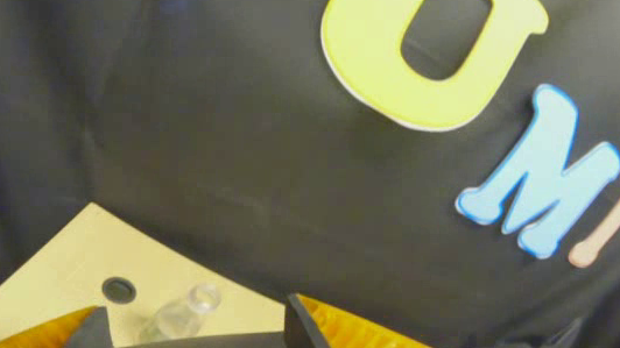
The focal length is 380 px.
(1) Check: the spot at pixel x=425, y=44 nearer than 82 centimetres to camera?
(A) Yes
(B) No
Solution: A
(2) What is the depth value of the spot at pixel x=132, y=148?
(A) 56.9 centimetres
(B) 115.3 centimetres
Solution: A
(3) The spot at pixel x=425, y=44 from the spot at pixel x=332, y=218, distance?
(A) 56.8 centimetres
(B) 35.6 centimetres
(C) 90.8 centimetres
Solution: B
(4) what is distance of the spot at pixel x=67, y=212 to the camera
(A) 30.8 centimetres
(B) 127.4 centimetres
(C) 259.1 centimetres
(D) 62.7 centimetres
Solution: D
